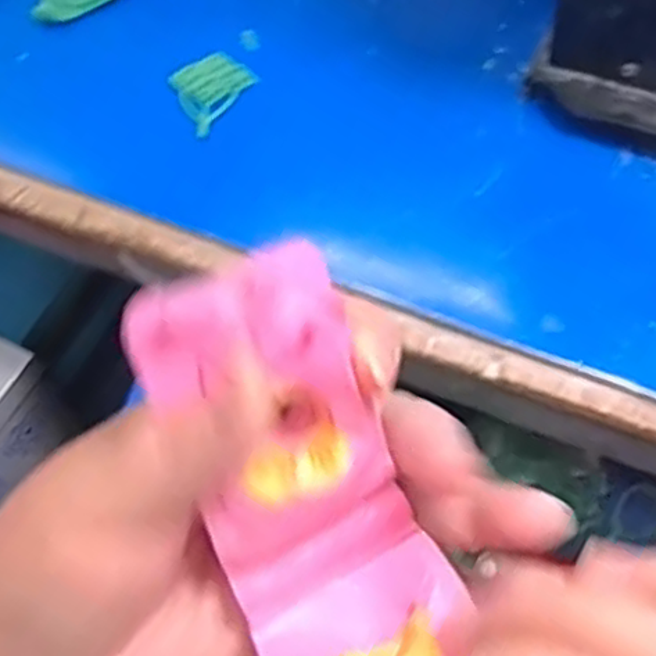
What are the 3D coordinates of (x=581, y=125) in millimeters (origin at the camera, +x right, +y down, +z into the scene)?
(100, -80, 320)

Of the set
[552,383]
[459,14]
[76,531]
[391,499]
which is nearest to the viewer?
[76,531]

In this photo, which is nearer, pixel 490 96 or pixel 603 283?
pixel 603 283

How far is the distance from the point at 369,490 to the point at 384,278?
0.334 ft

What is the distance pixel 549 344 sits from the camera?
0.283 meters

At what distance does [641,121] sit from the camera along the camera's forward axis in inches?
11.87

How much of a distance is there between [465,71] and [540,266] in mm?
98

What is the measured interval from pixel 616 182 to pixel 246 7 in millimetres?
186

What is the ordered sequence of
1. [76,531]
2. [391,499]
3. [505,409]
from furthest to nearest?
[505,409]
[391,499]
[76,531]

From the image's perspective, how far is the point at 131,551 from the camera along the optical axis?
0.605ft

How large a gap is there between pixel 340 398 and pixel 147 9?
25.7cm

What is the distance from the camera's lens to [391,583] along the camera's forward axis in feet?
0.666

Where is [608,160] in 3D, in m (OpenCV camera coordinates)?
(0.108, -0.064, 0.313)

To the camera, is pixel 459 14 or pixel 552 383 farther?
pixel 459 14

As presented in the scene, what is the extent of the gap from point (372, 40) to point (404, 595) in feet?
0.798

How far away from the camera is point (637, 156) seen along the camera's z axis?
313 mm

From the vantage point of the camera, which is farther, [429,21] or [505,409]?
[429,21]

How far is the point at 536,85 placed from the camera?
32.1 centimetres

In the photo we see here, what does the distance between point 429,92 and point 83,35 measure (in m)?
0.162

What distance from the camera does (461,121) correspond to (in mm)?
328

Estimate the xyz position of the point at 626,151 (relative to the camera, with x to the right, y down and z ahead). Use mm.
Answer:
(115, -68, 314)

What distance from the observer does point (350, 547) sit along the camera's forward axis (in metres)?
0.214

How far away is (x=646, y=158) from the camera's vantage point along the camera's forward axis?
0.312 meters
